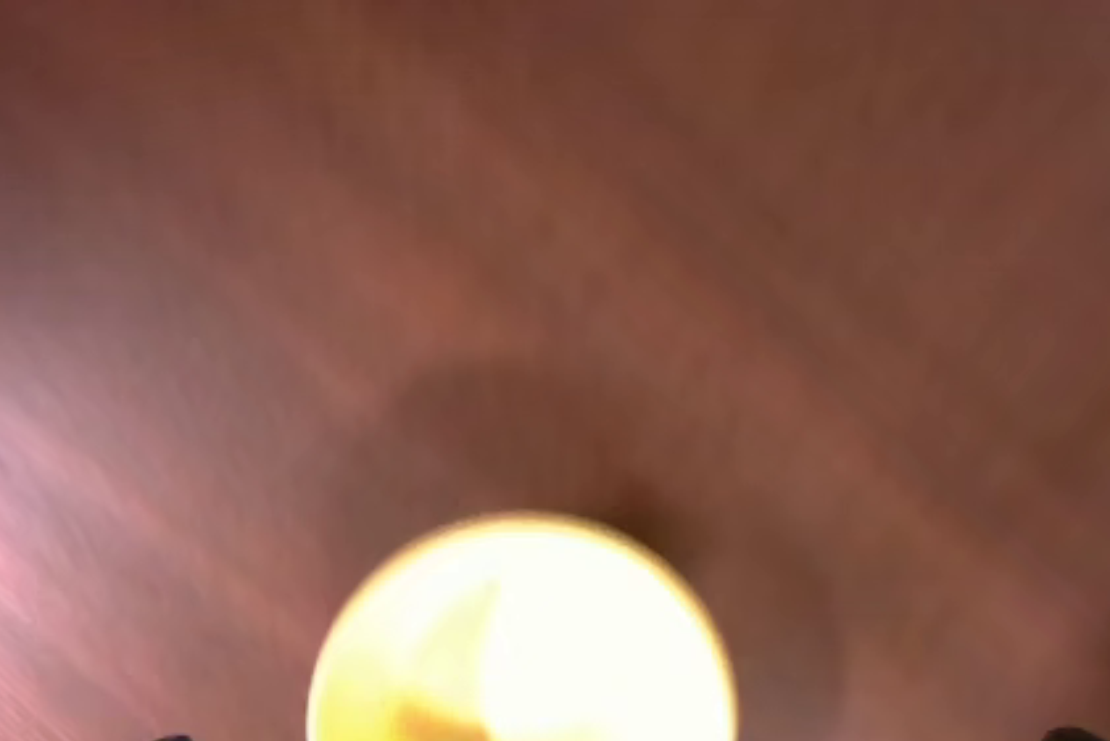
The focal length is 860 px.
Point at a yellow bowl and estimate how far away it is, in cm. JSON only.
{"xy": [525, 713], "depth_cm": 29.0}
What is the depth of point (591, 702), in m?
0.290
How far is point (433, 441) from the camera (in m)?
0.288
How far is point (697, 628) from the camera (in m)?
0.248
